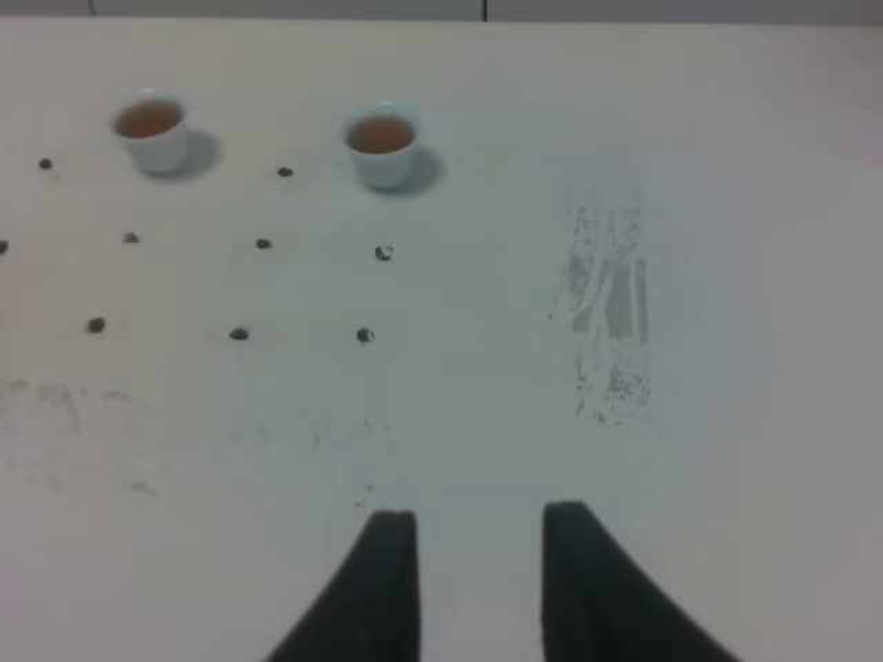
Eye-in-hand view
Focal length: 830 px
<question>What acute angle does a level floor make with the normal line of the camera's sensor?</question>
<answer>49°</answer>
